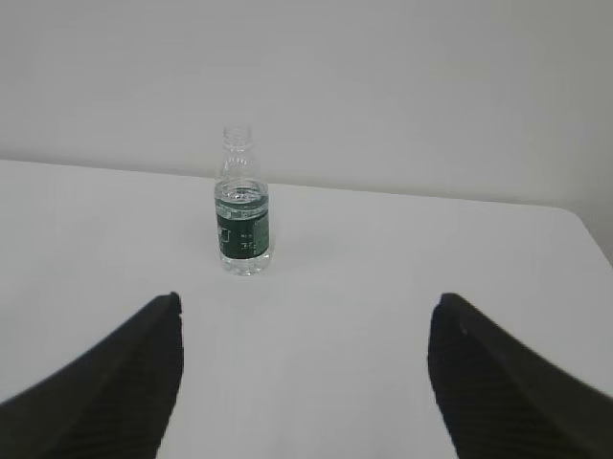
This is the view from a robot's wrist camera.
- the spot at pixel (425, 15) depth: 60.5 cm
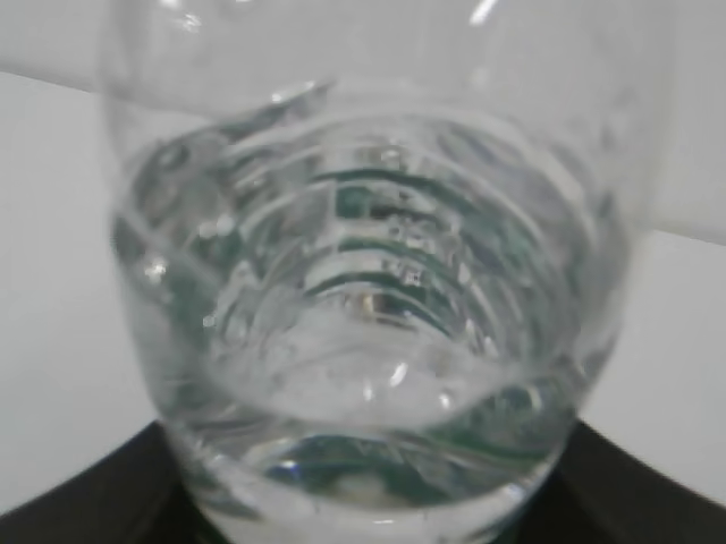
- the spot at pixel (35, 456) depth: 31.8 cm
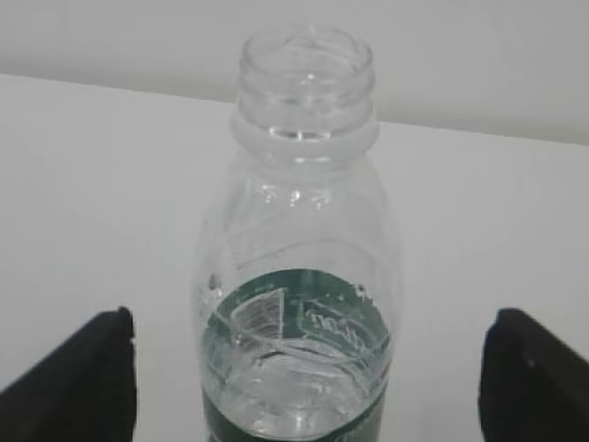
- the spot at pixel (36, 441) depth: 8.3 cm
